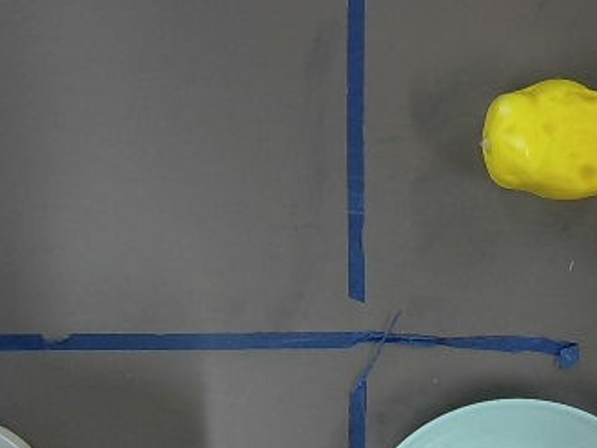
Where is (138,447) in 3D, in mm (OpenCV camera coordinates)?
(-97, 135, 507)

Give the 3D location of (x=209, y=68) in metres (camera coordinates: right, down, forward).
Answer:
(-0.052, -0.092, 0.502)

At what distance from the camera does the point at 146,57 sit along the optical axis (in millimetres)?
503

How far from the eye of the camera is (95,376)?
0.51 metres

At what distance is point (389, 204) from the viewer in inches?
19.67

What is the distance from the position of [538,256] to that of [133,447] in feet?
0.88

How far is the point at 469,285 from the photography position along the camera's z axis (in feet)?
1.64

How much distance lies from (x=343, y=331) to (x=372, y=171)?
0.319ft

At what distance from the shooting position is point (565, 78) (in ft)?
1.62

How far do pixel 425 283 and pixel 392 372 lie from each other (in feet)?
0.19

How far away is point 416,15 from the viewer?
0.50 m

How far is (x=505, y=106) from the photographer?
452 millimetres

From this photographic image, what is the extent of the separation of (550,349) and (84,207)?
0.29m

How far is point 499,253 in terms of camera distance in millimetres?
498

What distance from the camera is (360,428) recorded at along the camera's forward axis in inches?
19.79

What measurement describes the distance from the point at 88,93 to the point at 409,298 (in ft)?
0.74

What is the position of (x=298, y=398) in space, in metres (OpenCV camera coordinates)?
(0.000, 0.105, 0.504)

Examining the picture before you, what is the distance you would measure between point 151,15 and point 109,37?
2.8 centimetres
